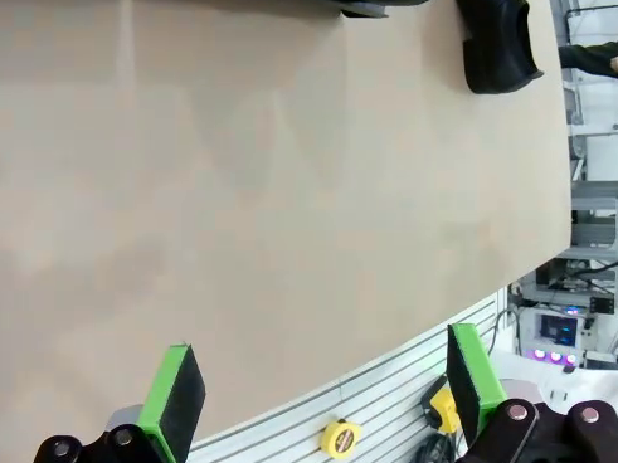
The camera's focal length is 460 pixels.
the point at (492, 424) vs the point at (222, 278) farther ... the point at (222, 278)
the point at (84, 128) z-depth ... 29.0 centimetres
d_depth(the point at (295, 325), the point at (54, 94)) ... 14.8 centimetres
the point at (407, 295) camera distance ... 52.6 centimetres
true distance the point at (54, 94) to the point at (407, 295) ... 42.0 centimetres
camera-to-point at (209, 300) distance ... 36.2 centimetres
